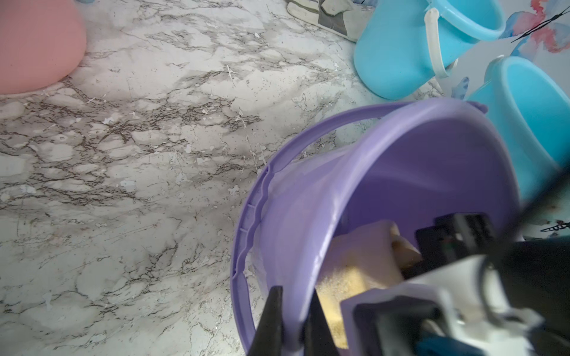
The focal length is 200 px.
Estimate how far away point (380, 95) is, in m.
0.454
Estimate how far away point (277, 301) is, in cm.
8.2
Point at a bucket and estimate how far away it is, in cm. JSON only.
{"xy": [331, 192], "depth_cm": 7.8}
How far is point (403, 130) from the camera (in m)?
0.092
